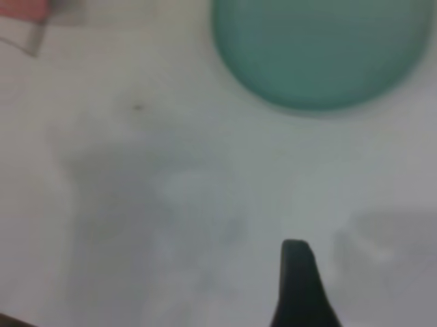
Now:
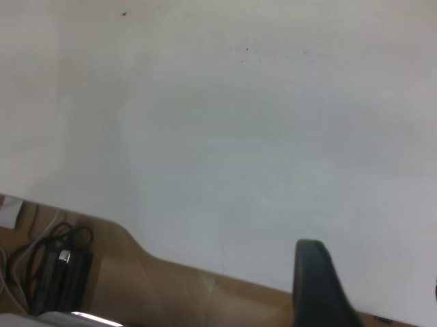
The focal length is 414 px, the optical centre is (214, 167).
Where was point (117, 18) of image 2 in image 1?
[133, 114]
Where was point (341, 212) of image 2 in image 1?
out of view
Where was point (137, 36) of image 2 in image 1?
[156, 137]
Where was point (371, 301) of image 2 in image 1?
out of view
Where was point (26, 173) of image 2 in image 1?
[49, 300]
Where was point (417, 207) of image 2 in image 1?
out of view
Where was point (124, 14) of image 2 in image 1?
[141, 109]
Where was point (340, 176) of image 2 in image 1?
out of view
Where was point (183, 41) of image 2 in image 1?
[207, 143]
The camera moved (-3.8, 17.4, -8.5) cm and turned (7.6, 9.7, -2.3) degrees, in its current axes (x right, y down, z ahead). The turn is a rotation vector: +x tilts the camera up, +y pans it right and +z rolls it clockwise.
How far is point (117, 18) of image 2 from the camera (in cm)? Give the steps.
Match in image 1: (133, 114)
Lens distortion: small
Corrected for the turn = (133, 114) rotated by (-7.6, -9.7, 2.3) degrees = (59, 163)
Disparity in y = 163 − 18 = 145 px
Pixels from centre = 163 − 167 = -4 px
Depth = (focal length × move down − pixels from centre × move ahead) ÷ disparity = (414 × 17.4 − (-4) × (-8.5)) ÷ 145 = (7203.6 − 34) ÷ 145 = 7169.6 ÷ 145 = 49.4 cm
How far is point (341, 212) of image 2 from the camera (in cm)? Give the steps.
Match in image 1: out of view, so can't triangulate
Depth by eye ≈ 41.3 cm
